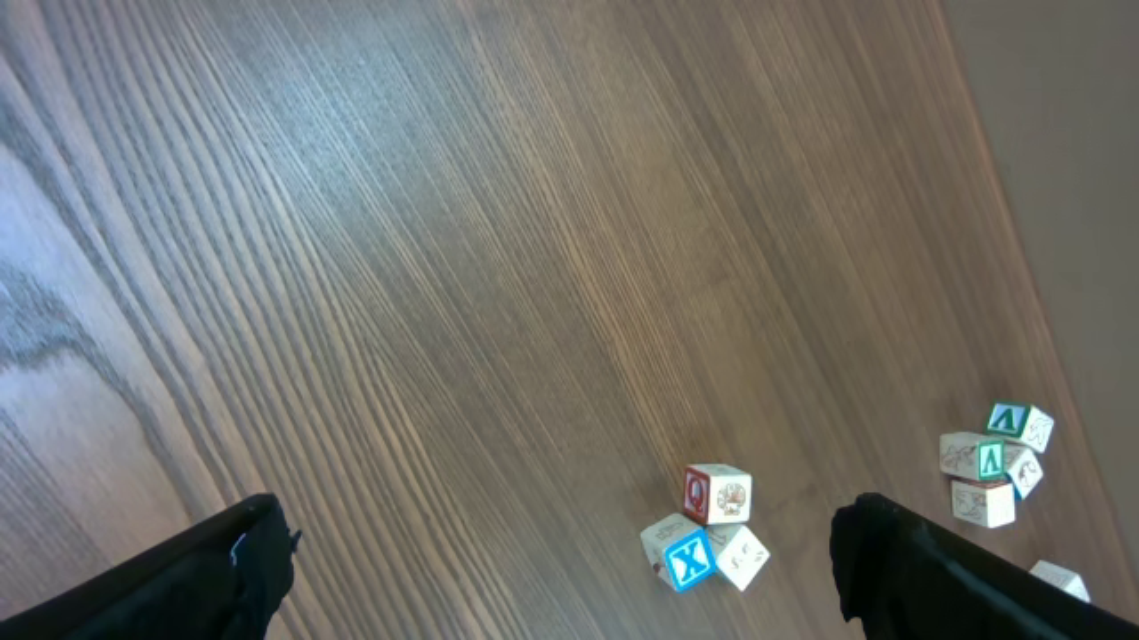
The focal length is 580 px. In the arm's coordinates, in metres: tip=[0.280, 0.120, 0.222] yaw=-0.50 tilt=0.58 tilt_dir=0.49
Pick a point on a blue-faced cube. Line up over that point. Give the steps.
Blue-faced cube: at (673, 541)
Going straight down, the gripper lands at: (420, 388)
Offset right in the picture ≈ 0.143 m
Offset up in the picture ≈ -0.091 m
Picture right, in the arm's axes = (cos(yaw), sin(yaw)) = (cos(-0.50), sin(-0.50)) = (0.878, -0.479)
Picture up, in the arm's axes = (-sin(yaw), cos(yaw)) = (0.479, 0.878)
Move = offset right * picture right + offset up * picture up = 0.143 * (0.878, -0.479) + (-0.091) * (0.479, 0.878) = (0.082, -0.148) m
Goal = tip + move = (0.280, 0.120) + (0.082, -0.148) = (0.362, -0.028) m
Length of the move = sqrt(0.082^2 + (-0.148)^2) = 0.169 m
Already lined up (within 0.02 m)? 0.169 >= 0.02, so no
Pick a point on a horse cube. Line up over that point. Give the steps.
Horse cube: at (718, 486)
Going straight down, the gripper lands at: (420, 388)
Offset right in the picture ≈ 0.173 m
Offset up in the picture ≈ -0.060 m
Picture right, in the arm's axes = (cos(yaw), sin(yaw)) = (cos(-0.50), sin(-0.50)) = (0.878, -0.479)
Picture up, in the arm's axes = (-sin(yaw), cos(yaw)) = (0.479, 0.878)
Move = offset right * picture right + offset up * picture up = 0.173 * (0.878, -0.479) + (-0.060) * (0.479, 0.878) = (0.123, -0.136) m
Goal = tip + move = (0.280, 0.120) + (0.123, -0.136) = (0.403, -0.016) m
Length of the move = sqrt(0.123^2 + (-0.136)^2) = 0.183 m
Already lined up (within 0.02 m)? 0.183 >= 0.02, so no
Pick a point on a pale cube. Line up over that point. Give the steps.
Pale cube: at (737, 548)
Going straight down, the gripper lands at: (420, 388)
Offset right in the picture ≈ 0.188 m
Offset up in the picture ≈ -0.100 m
Picture right, in the arm's axes = (cos(yaw), sin(yaw)) = (cos(-0.50), sin(-0.50)) = (0.878, -0.479)
Picture up, in the arm's axes = (-sin(yaw), cos(yaw)) = (0.479, 0.878)
Move = offset right * picture right + offset up * picture up = 0.188 * (0.878, -0.479) + (-0.100) * (0.479, 0.878) = (0.117, -0.178) m
Goal = tip + move = (0.280, 0.120) + (0.117, -0.178) = (0.397, -0.058) m
Length of the move = sqrt(0.117^2 + (-0.178)^2) = 0.213 m
Already lined up (within 0.02 m)? 0.213 >= 0.02, so no
